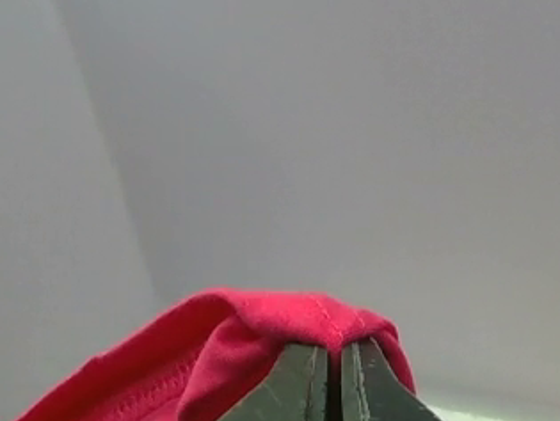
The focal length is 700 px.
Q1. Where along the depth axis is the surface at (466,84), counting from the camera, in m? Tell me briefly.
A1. I'd say 0.803m.

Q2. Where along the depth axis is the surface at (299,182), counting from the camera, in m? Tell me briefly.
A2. I'd say 1.002m.

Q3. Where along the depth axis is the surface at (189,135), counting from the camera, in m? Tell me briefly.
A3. I'd say 1.084m.

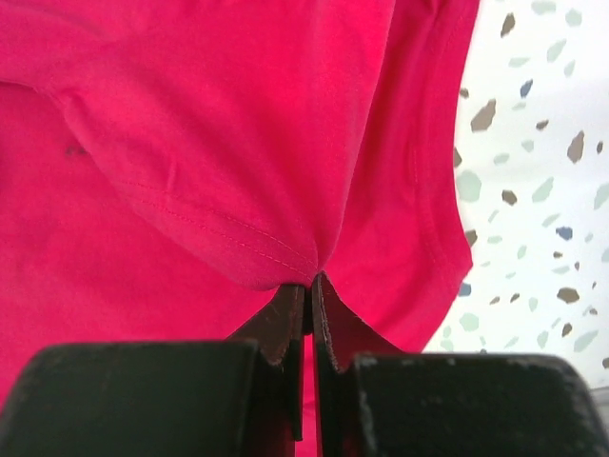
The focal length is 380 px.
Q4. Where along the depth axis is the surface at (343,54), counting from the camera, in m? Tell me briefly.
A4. I'd say 0.169m.

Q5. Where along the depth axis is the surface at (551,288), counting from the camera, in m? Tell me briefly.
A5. I'd say 0.292m.

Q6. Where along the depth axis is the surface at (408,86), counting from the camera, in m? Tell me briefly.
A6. I'd say 0.227m.

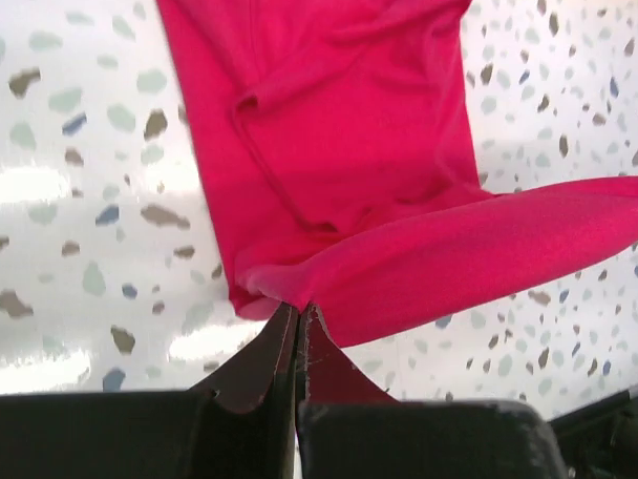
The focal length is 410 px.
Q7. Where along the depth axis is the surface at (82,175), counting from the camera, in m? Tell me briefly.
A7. I'd say 0.249m.

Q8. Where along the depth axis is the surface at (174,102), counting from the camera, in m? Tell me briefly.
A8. I'd say 0.268m.

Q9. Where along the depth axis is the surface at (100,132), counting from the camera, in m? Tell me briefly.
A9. I'd say 0.252m.

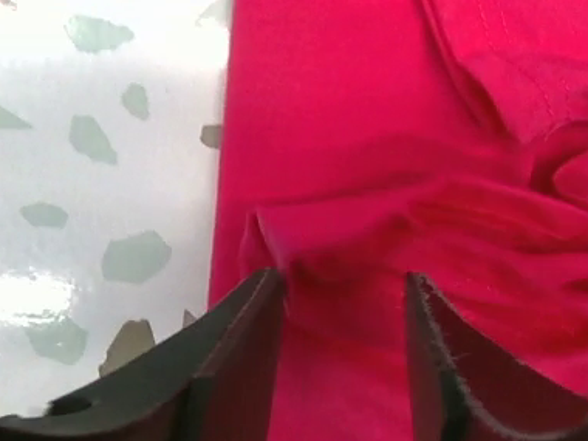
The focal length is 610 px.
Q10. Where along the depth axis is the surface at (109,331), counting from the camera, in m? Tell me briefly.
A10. I'd say 0.186m.

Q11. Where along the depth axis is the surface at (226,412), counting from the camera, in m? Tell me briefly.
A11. I'd say 0.093m.

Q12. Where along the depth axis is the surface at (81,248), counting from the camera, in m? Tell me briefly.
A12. I'd say 0.180m.

